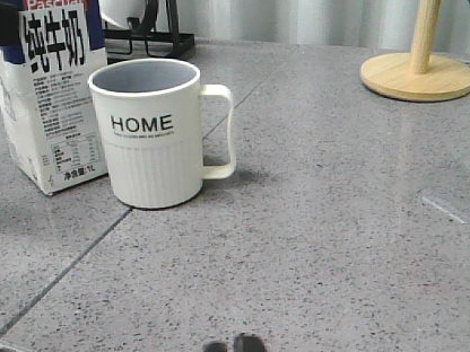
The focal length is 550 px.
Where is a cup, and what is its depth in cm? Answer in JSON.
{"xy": [147, 99], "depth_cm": 38.5}
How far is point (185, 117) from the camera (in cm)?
40.8
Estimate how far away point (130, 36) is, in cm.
81.3
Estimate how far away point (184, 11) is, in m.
0.862
